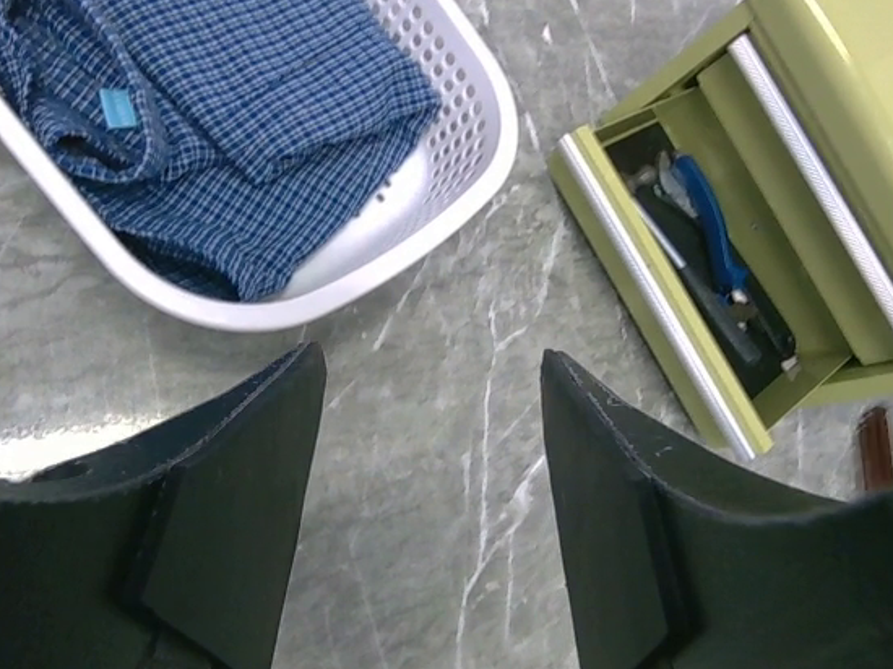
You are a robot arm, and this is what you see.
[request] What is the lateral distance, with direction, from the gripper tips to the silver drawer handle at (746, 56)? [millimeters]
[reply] 189 millimeters to the right
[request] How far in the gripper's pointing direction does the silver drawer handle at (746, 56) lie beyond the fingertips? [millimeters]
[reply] 297 millimeters
